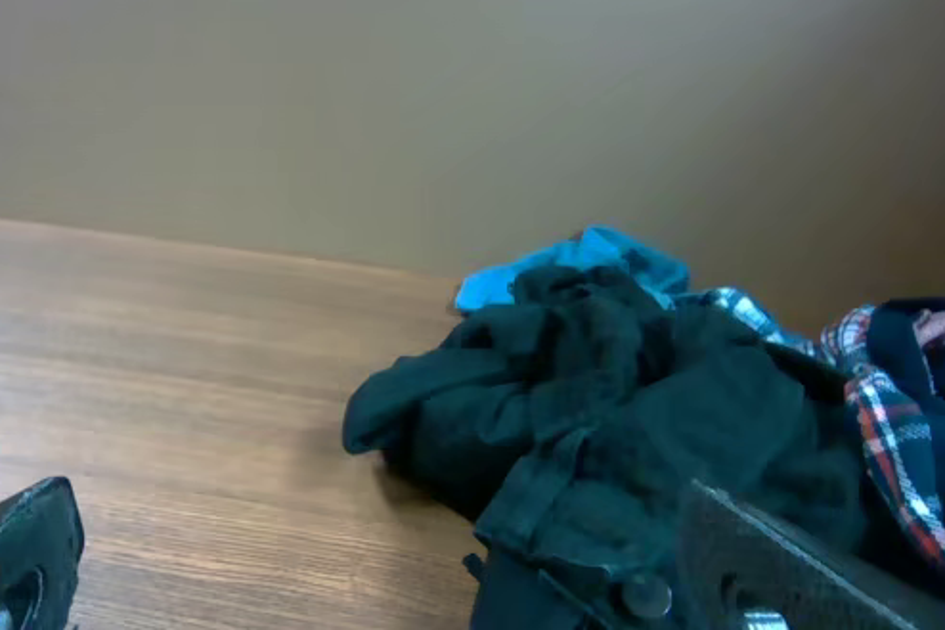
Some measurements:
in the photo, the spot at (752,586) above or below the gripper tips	below
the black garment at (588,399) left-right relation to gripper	right
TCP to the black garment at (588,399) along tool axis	15.6 centimeters
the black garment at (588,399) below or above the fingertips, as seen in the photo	above
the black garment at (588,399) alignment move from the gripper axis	right: 8.5 centimeters and down: 8.8 centimeters
